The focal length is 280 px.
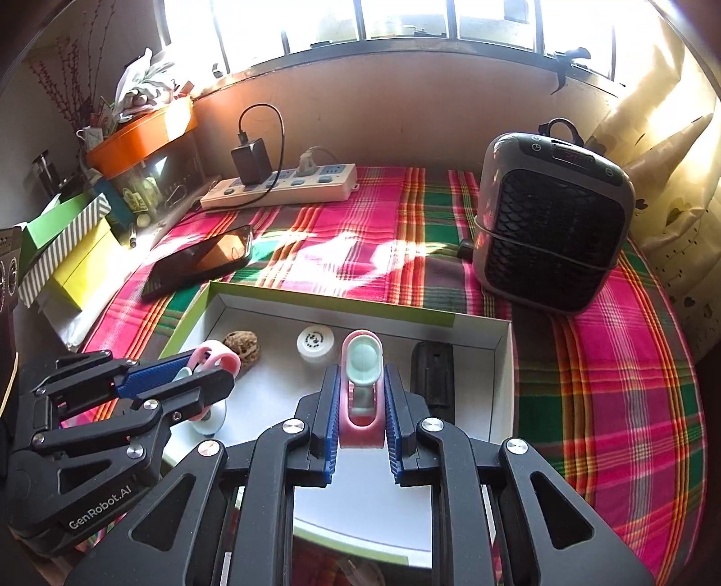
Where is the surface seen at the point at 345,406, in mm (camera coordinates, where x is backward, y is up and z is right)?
(-101, -40, -5)

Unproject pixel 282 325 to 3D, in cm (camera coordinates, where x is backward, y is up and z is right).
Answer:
(-22.1, -1.9, -6.2)

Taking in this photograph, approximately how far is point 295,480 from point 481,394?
139mm

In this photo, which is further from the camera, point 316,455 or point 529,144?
point 529,144

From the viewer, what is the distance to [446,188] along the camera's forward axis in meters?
0.348

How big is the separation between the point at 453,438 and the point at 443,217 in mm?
278

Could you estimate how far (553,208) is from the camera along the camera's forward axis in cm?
13.6

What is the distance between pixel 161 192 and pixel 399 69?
0.490m

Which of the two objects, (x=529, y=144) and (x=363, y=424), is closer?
(x=363, y=424)

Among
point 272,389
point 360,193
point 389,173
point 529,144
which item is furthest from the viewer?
point 389,173

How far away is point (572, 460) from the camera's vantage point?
0.119 m

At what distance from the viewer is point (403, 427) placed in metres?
0.078

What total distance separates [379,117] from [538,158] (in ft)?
1.126

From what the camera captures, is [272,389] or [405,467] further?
[272,389]

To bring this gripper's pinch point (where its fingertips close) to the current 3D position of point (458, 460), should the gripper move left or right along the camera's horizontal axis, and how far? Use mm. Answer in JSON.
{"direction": "right", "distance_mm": 26}

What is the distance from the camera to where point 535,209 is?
144 mm

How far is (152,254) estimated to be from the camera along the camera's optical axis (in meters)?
0.347

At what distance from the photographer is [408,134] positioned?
388mm

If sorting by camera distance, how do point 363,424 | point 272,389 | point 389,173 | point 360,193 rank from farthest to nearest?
point 389,173 > point 360,193 > point 272,389 > point 363,424

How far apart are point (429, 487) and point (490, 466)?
0.093 meters

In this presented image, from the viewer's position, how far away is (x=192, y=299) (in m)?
0.262

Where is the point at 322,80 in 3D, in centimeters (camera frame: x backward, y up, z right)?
(-35.1, 36.8, -6.0)

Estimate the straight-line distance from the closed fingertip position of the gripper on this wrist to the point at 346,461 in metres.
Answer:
0.064

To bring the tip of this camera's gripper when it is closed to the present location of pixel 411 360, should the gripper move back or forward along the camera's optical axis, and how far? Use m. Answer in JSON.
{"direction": "forward", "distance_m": 0.052}

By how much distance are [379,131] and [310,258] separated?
283mm

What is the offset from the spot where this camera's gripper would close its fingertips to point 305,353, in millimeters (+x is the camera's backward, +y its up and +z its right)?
(-51, 2, -36)

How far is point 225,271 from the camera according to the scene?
0.278m
